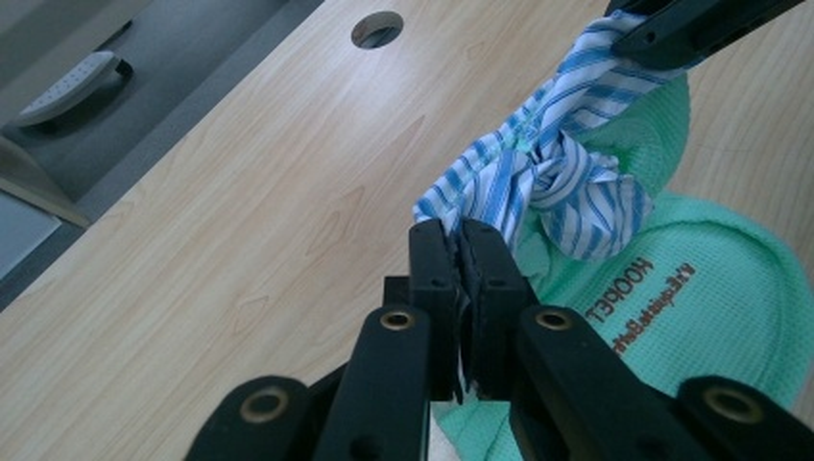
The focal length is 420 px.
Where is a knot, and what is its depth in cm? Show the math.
Location: (561, 168)
Opposite edges: (536, 204), (582, 148)
Size in pixels = sqrt((582 - 536)^2 + (204 - 148)^2) = 72 px
Actual size ≈ 2.0 cm
Depth = focal length * actual size / size in pixels = 420 * 2.0 / 72 = 11.7 cm
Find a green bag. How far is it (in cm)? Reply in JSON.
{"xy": [709, 308], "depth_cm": 20.6}
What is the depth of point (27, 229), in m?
1.089
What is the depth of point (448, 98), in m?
0.314
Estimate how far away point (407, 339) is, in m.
0.066
